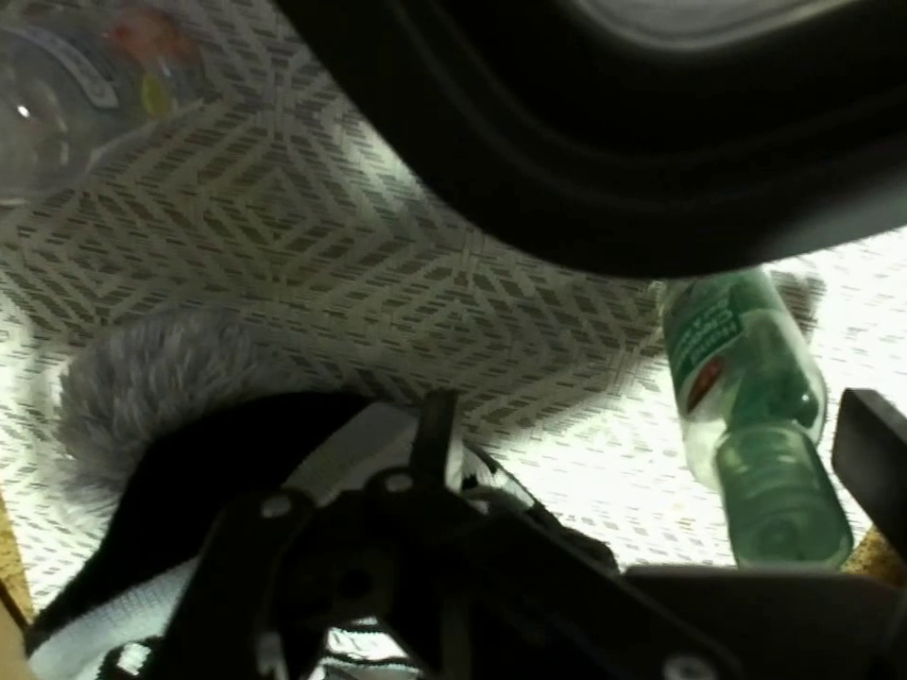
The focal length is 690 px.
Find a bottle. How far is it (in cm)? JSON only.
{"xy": [751, 395], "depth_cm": 15.4}
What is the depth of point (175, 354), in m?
0.22
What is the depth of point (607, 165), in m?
0.12
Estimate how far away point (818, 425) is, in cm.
15.2
